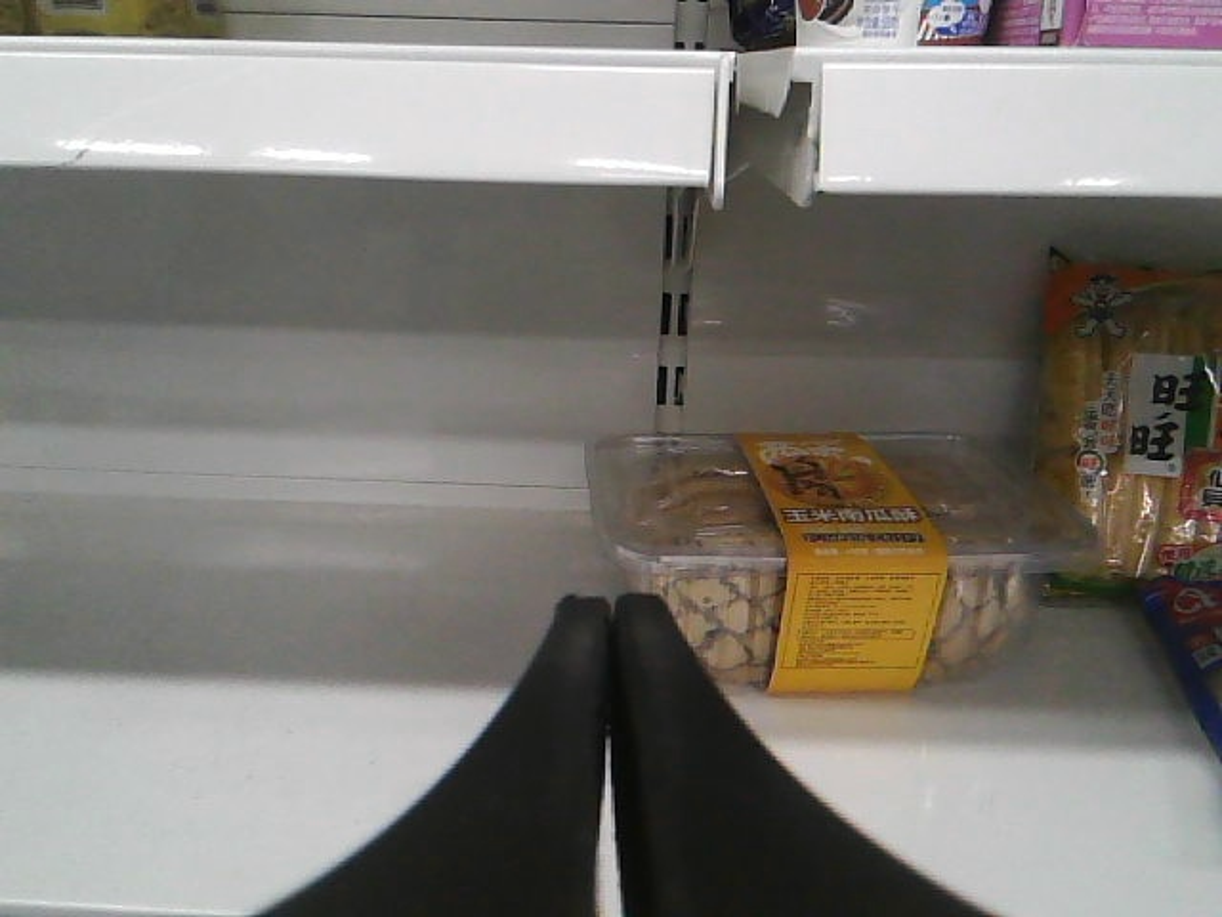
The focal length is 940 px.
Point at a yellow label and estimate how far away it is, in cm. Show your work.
Position in the image: (863, 545)
Opposite edges: (787, 566), (944, 546)
Apparent size = sqrt((944 - 787)^2 + (566 - 546)^2) = 158 px
Actual size ≈ 7.5 cm
Distance from the camera = focal length * actual size / apparent size = 940 * 7.5 / 158 = 44.6 cm
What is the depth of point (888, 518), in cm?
46.2
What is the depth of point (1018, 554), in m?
0.440
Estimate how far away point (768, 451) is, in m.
0.536
